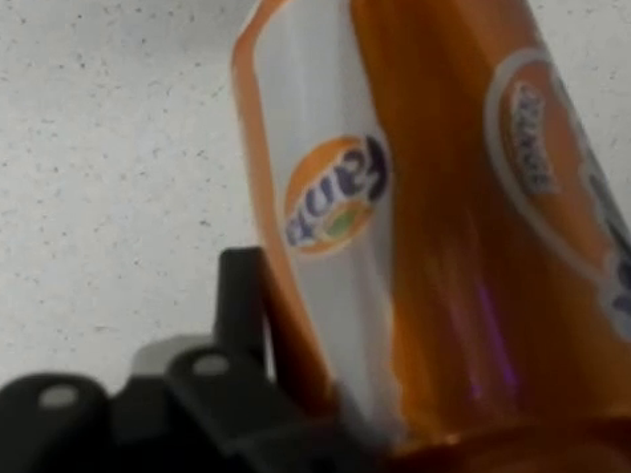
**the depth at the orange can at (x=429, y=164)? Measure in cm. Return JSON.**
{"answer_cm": 14}

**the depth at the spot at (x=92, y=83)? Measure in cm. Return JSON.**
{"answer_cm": 40}

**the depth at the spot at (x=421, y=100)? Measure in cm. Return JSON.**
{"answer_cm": 15}

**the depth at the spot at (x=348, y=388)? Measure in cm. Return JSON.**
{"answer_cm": 13}

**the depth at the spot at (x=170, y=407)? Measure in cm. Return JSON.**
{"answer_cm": 12}

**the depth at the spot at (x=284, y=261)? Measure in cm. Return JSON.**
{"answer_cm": 15}

